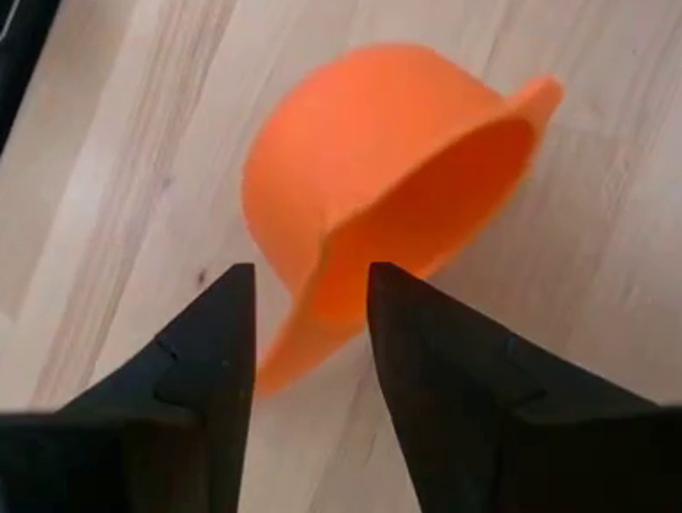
What's the offset between my fingertips and the orange cup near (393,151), per axis of my own frame (mm)? right: 14, up: 25, forward: 10
